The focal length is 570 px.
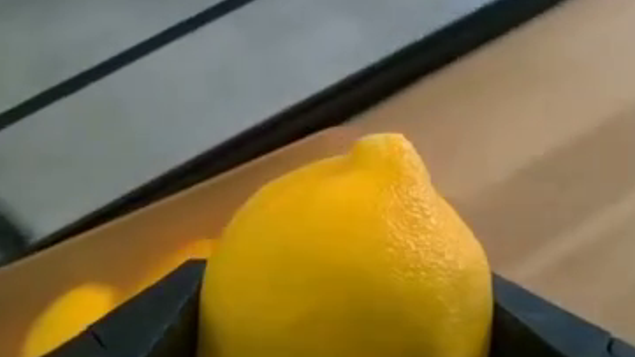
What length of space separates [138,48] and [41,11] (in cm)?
45.7

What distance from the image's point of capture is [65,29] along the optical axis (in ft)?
6.110

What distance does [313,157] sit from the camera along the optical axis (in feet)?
1.055

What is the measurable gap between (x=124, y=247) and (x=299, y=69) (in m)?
1.395

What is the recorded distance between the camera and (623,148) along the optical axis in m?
0.377

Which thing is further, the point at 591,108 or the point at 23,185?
the point at 23,185

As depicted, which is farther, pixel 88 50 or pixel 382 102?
pixel 88 50

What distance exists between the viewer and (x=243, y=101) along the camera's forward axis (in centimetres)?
160.7

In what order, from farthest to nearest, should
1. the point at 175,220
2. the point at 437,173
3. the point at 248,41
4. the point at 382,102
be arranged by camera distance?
the point at 248,41 → the point at 382,102 → the point at 437,173 → the point at 175,220

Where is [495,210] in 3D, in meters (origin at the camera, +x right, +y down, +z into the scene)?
(0.107, 0.020, 0.358)

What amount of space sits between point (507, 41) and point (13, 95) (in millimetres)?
1664

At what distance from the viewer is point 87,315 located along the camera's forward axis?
287 mm

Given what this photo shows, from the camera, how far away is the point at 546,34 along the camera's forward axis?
443 millimetres

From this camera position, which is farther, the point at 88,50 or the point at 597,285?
the point at 88,50

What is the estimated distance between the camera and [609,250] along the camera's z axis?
1.107 ft

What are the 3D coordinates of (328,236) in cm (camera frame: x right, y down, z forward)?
(0.1, 0.8, 8.2)

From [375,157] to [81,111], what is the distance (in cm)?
170.4

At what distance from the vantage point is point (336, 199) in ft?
0.278

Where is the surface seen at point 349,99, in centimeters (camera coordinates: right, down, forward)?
(2.1, -5.5, 40.3)

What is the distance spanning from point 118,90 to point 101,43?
0.246 m

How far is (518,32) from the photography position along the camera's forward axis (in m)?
0.447

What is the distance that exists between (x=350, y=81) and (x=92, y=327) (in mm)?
347

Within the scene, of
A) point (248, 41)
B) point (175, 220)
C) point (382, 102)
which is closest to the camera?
point (175, 220)
